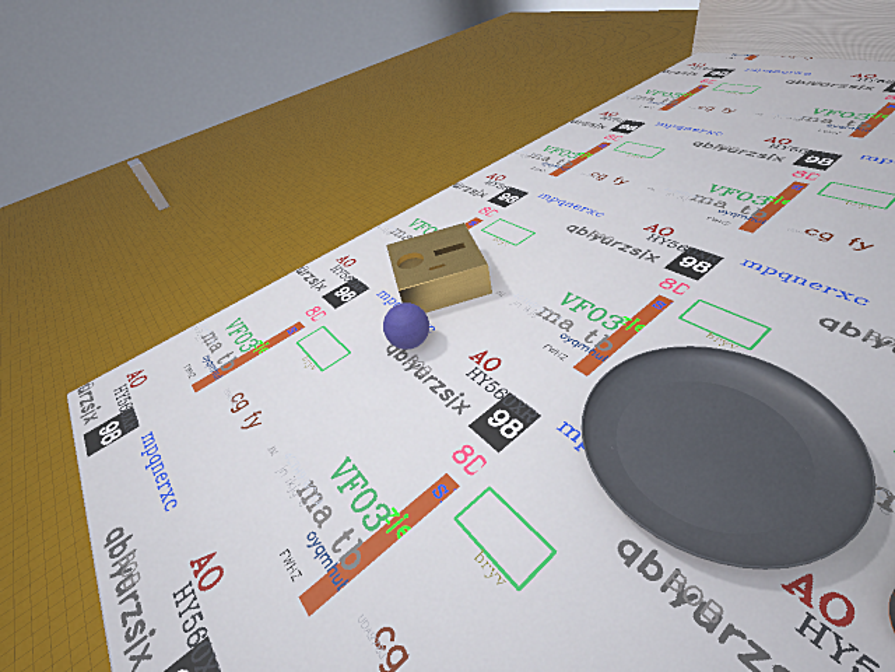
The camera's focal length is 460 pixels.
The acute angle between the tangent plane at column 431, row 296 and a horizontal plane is 90 deg.
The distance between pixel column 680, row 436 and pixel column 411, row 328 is 0.208 metres.
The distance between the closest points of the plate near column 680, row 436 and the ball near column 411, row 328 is 0.142 metres.
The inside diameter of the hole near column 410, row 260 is 0.027 metres.
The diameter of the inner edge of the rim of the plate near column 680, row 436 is 0.149 metres.
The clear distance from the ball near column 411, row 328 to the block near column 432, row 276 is 0.015 metres.
